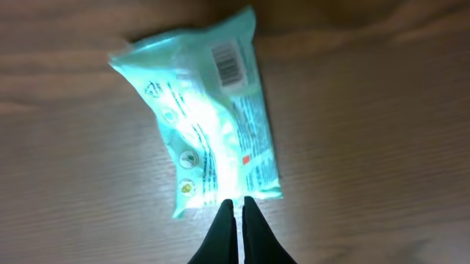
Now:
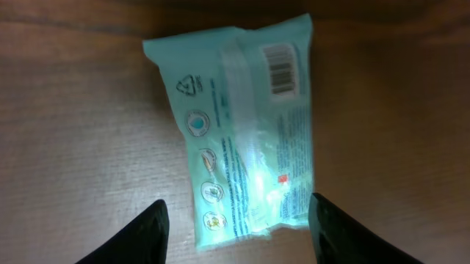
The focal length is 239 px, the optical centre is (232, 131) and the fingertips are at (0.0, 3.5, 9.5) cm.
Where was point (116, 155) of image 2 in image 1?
[137, 159]
